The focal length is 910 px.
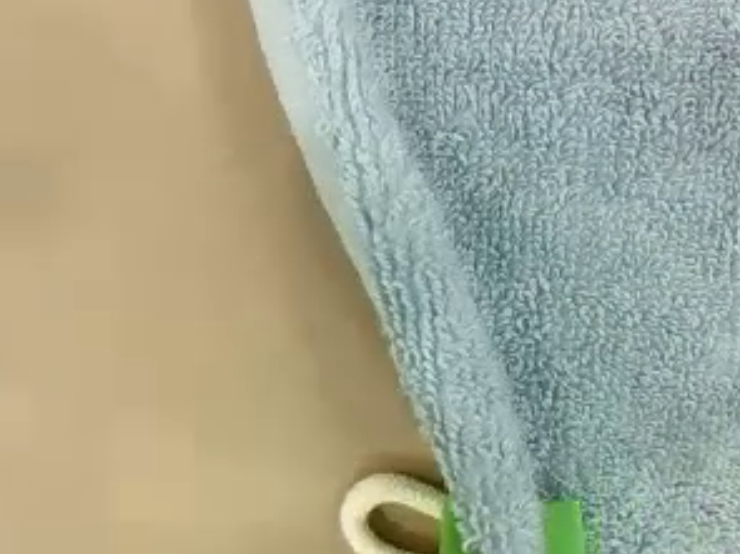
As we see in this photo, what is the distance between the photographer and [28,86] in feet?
0.471

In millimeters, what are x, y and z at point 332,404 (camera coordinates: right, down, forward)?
(-7, 22, 155)

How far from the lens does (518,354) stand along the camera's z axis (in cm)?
13.7

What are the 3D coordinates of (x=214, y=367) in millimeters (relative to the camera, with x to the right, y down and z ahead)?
(-27, 15, 156)

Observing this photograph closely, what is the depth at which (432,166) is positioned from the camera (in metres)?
0.131

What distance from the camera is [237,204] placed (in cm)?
14.6

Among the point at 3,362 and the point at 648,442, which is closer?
the point at 648,442

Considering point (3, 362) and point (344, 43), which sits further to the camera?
point (3, 362)

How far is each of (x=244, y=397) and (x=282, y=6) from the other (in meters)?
0.068

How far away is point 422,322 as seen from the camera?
13.0cm

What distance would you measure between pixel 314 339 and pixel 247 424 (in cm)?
2.1

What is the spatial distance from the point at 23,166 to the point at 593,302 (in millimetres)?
97

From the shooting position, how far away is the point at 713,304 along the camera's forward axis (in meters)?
0.136

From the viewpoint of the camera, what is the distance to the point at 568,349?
0.446 feet

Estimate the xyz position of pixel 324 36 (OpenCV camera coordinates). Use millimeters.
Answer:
(-7, -34, 125)

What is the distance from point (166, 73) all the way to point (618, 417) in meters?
0.090

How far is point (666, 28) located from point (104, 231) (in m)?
0.095

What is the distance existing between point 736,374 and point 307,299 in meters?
0.071

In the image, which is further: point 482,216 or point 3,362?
point 3,362

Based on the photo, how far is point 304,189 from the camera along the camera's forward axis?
0.144 metres

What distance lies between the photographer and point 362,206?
128 mm
